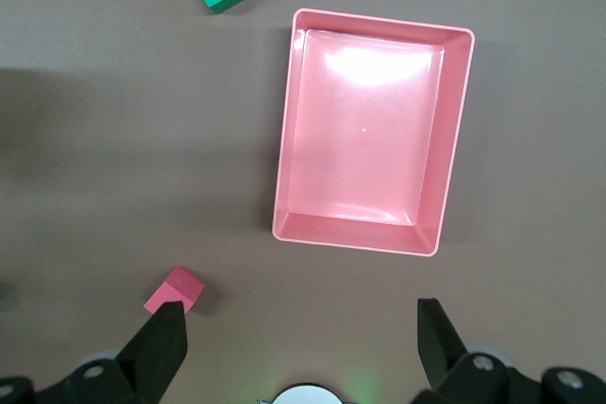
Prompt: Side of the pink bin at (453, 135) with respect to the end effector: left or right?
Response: right

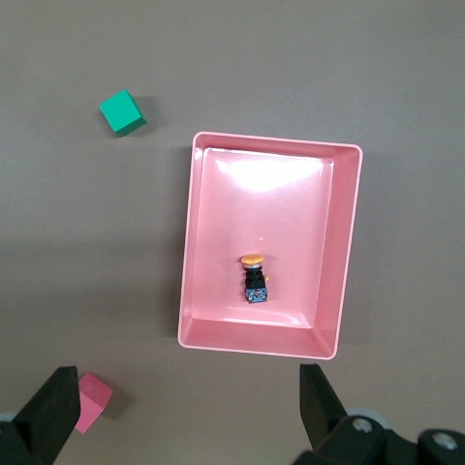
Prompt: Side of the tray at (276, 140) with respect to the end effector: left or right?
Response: right

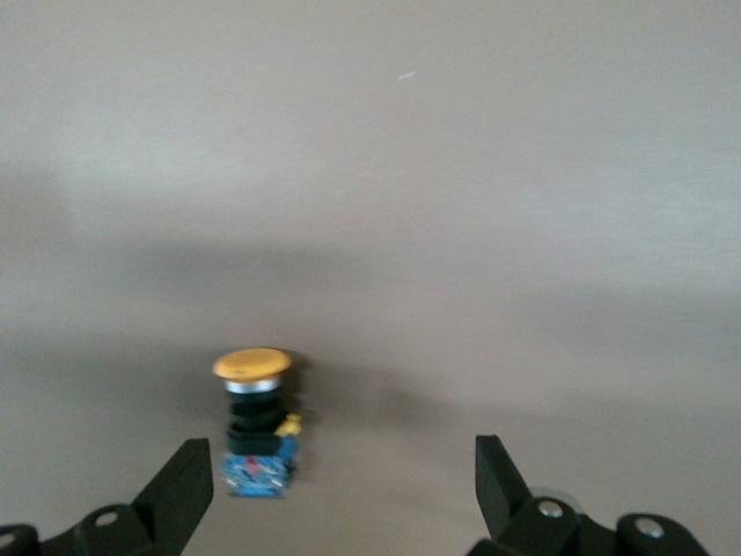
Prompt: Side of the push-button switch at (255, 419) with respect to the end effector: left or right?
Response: left

